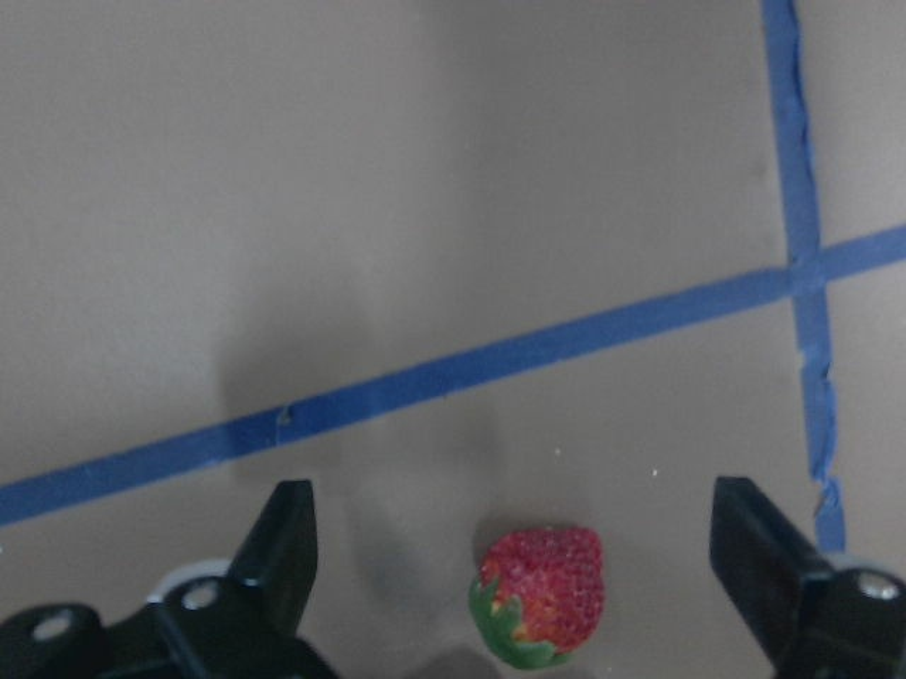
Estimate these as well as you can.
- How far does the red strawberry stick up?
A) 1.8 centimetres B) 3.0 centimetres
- B
